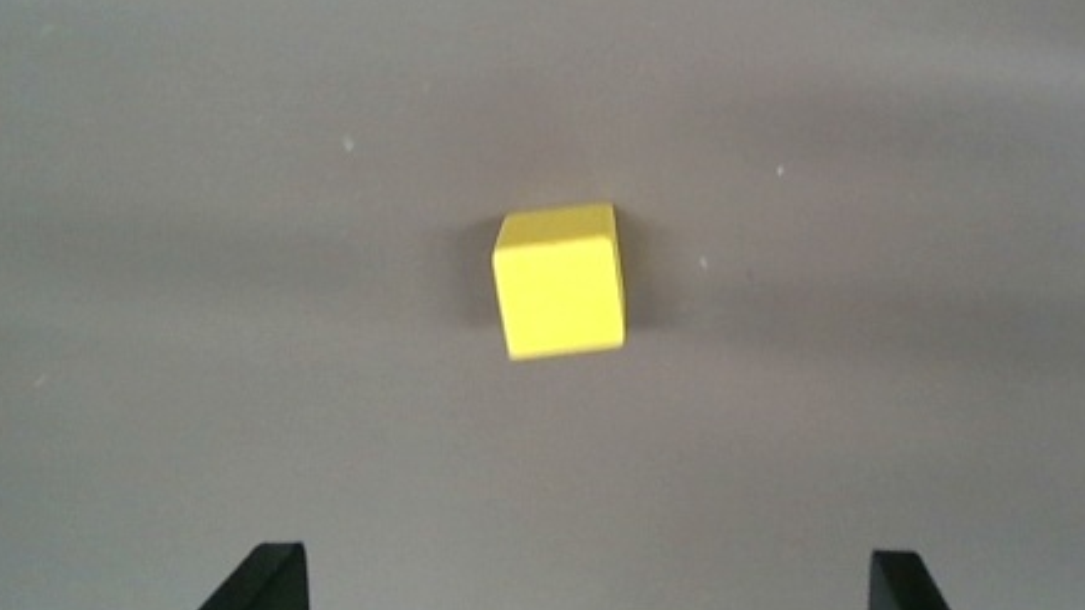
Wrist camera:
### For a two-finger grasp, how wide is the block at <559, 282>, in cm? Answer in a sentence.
For the block at <559, 282>, the width is 5.2cm.

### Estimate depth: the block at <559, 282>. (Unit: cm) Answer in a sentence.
The camera sees the block at <559, 282> at a depth of 39.5cm.

